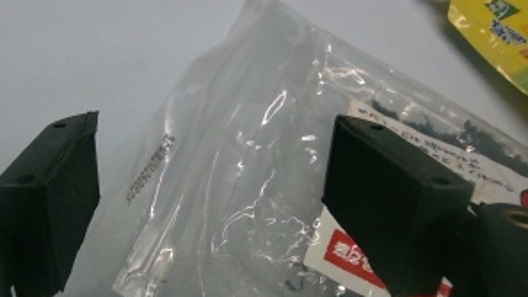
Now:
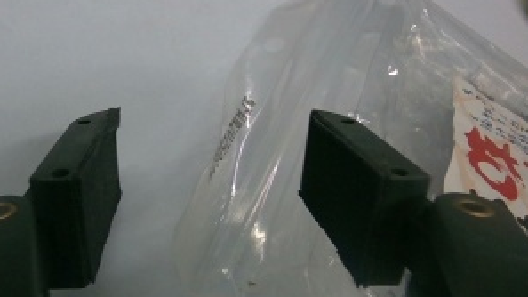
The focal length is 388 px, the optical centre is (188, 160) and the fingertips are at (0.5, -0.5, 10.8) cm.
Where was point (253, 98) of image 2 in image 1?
[173, 135]
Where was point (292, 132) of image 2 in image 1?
[200, 161]
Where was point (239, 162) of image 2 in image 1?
[159, 187]
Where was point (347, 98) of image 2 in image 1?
[252, 127]
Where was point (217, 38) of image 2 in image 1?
[144, 90]
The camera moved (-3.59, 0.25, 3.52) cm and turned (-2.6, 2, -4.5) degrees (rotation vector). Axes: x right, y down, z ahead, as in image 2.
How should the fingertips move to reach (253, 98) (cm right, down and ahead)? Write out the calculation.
In image 1: (173, 135)
Lens distortion: small
Without the rotation = (173, 135) rotated by (2.6, -2, 4.5) degrees = (162, 116)
Shift in x = 162 − 253 = -91 px
Pixels from centre = 162 − 188 = -26 px
Depth = (focal length × move right − pixels from centre × move ahead) / shift = (388 × (-3.59) − (-26) × 3.52) / (-91) = (-1392.92 − (-91.52)) / (-91) = -1301.4 / (-91) = 14.3 cm
Right of the camera = (x − centre x) × depth / focal length = (253 − 188) × 14.3 / 388 = 2.4 cm
Down from the camera = (y − centre y) × depth / focal length = (98 − 160) × 14.3 / 388 = -2.3 cm
Offset = (right, down, depth) − fingertips = (2.4, -2.3, 14.3) − (0.5, -0.5, 10.8) = (1.9, -1.8, 3.5) cm
Would the fingertips close on that exact spot? no
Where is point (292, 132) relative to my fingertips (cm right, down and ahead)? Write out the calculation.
In image 1: (200, 161)
Lens distortion: small
Without the rotation = (200, 161) rotated by (2.6, -2, 4.5) degrees = (187, 144)
Shift in x = 187 − 292 = -105 px
Pixels from centre = 187 − 188 = -1 px
Depth = (focal length × move right − pixels from centre × move ahead) / shift = (388 × (-3.59) − (-1) × 3.52) / (-105) = (-1392.92 − (-3.52)) / (-105) = -1389.4 / (-105) = 13.2 cm
Right of the camera = (x − centre x) × depth / focal length = (292 − 188) × 13.2 / 388 = 3.5 cm
Down from the camera = (y − centre y) × depth / focal length = (132 − 160) × 13.2 / 388 = -1.0 cm
Offset = (right, down, depth) − fingertips = (3.5, -1.0, 13.2) − (0.5, -0.5, 10.8) = (3.0, -0.5, 2.4) cm
Would the fingertips close on that exact spot? no
